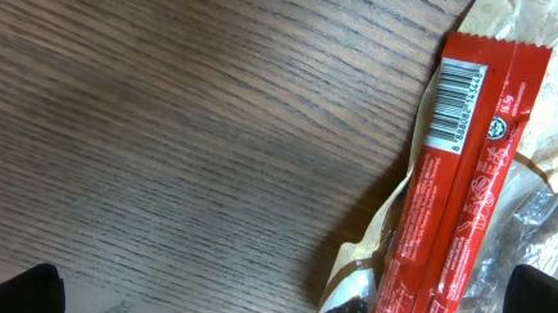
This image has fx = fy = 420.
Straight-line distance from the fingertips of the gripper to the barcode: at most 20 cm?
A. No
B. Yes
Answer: B
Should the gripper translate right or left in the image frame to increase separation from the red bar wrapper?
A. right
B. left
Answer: B
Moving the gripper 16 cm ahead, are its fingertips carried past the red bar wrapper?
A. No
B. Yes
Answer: B
